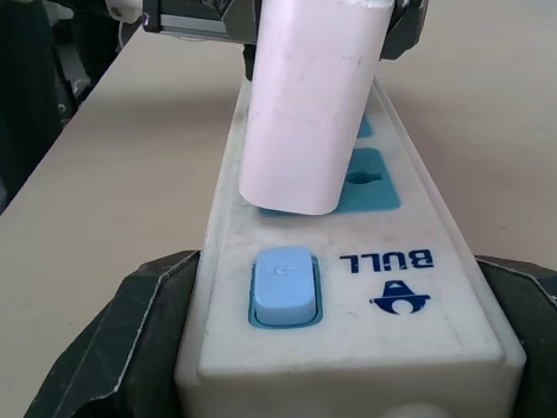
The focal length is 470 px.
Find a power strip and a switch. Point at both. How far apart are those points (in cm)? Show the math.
Power strip: at (411, 349), depth ≈ 7.3 cm
Switch: at (284, 296), depth ≈ 7.9 cm
Gap in the image plane ≈ 2.1 cm
Depth gap = 7.9 - 7.3 = 0.6 cm
Straight-line distance = √(gap in the image plane² + depth gap²) = √(2.1² + 0.6²) = 2.2 cm
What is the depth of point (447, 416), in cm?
7.5
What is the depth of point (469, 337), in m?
0.074
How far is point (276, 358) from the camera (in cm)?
7.3
